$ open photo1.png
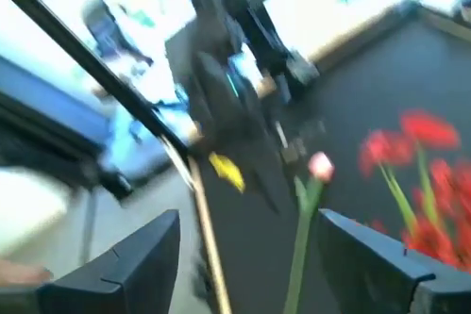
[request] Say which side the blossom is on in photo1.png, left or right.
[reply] Right.
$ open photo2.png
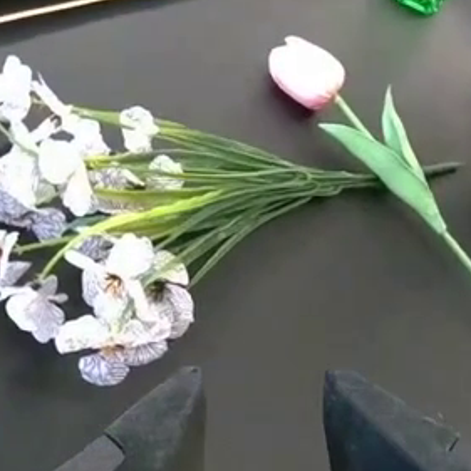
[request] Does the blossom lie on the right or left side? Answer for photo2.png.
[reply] Left.
